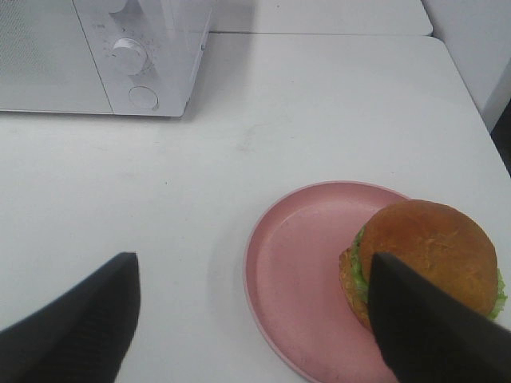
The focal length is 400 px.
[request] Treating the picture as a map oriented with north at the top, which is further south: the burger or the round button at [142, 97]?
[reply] The burger.
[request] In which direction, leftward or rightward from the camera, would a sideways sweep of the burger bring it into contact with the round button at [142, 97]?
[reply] Leftward.
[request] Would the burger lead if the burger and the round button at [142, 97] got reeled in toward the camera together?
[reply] Yes.
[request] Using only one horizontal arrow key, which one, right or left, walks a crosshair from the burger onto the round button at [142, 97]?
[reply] Left.
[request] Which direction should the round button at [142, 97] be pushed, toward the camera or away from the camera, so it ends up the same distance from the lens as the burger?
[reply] Toward the camera.
